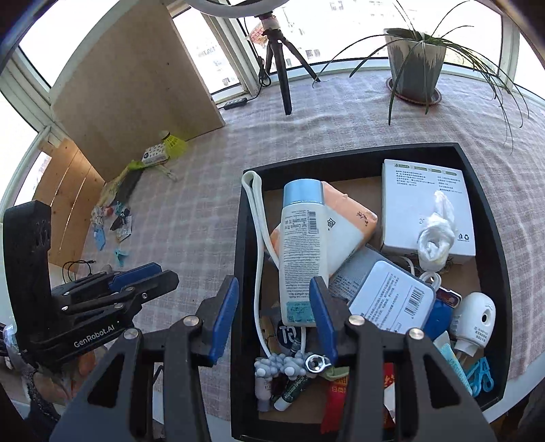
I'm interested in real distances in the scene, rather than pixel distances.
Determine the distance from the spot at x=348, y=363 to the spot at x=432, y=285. Approximately 5.7 inches.
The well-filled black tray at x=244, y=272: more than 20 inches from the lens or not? No.
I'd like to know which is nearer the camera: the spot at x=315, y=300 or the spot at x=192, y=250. The spot at x=315, y=300.
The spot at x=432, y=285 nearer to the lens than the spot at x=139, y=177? Yes.
